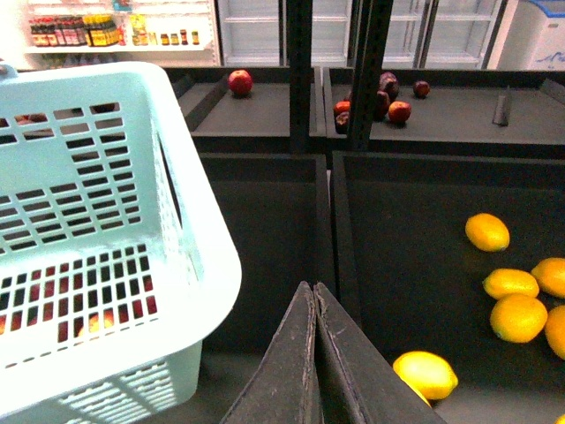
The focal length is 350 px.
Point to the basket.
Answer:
(106, 264)
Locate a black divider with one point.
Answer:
(340, 239)
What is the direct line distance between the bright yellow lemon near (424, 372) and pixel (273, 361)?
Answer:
18.2 inches
